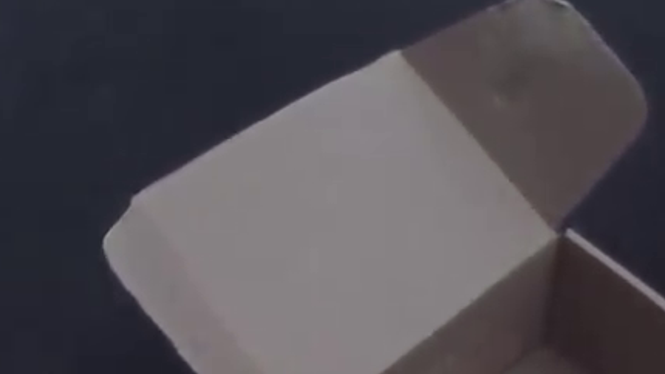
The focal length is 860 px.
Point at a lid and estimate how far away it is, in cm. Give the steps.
Location: (296, 257)
Endpoints: (312, 93), (469, 302)
Apparent size = sqrt((469 - 312)^2 + (302 - 93)^2) = 261 px
True size: about 12.3 cm
Distance = focal length * true size / apparent size = 860 * 12.3 / 261 = 40.5 cm
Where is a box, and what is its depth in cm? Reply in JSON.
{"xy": [358, 268], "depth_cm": 37.5}
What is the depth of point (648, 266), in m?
0.511
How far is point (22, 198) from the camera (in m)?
0.567
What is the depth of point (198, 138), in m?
0.599
